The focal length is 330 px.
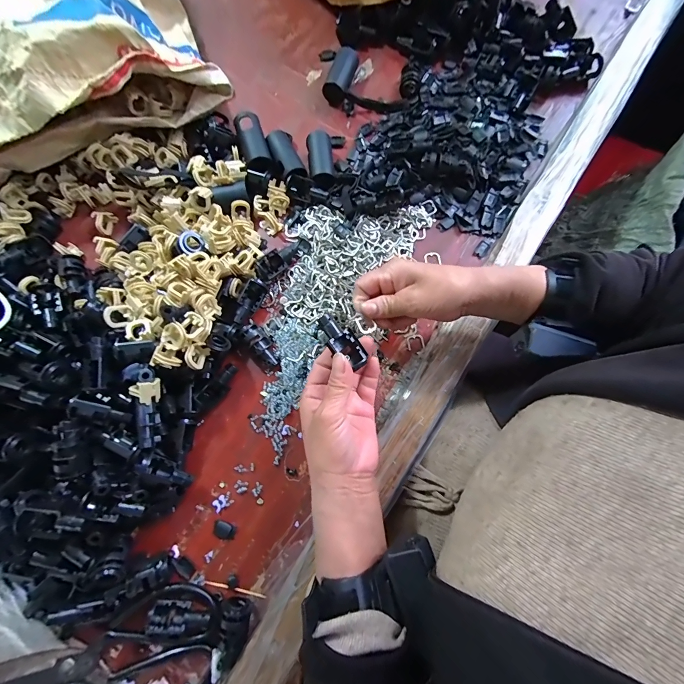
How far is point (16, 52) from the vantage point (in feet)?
0.992

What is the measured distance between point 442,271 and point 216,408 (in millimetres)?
272

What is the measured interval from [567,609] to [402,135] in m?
0.461

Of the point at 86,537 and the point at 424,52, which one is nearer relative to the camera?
the point at 86,537

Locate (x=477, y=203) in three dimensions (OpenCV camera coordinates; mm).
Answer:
(165, -168, 398)

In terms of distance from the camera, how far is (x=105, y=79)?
332 millimetres

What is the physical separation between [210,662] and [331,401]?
27.7 centimetres

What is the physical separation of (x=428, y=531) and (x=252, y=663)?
0.652ft

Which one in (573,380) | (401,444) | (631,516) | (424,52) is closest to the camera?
(631,516)

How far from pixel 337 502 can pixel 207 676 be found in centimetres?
23.4

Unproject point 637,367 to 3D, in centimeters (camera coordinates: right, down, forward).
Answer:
(16.0, 1.4, 17.8)

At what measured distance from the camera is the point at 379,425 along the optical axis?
0.352 m

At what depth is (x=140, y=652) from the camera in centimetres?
31.8

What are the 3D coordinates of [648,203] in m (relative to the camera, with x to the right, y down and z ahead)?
(0.428, -0.193, 0.458)

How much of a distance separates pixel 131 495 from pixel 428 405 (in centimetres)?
29.5

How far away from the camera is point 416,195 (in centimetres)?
39.7

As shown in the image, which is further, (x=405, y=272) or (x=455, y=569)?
(x=405, y=272)

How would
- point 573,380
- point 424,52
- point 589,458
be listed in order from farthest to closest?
point 424,52 → point 573,380 → point 589,458

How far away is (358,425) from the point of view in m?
0.282

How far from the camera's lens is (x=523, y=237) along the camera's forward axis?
0.384 meters

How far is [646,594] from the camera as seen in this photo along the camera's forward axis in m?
0.125

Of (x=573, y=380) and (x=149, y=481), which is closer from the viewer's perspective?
(x=573, y=380)

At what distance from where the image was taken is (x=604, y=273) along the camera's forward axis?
27.2 centimetres
